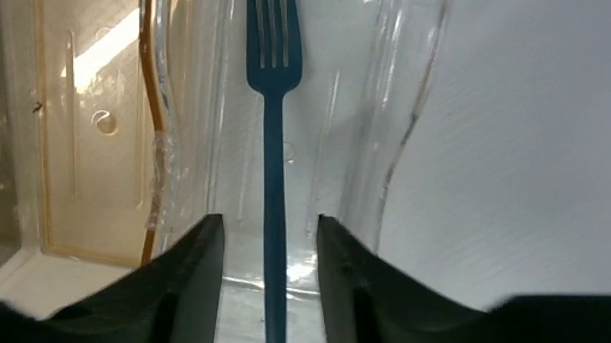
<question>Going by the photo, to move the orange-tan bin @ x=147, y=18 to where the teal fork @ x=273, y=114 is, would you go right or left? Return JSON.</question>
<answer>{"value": "right"}</answer>
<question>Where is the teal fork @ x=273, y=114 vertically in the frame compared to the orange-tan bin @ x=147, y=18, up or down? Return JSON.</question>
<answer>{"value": "down"}</answer>
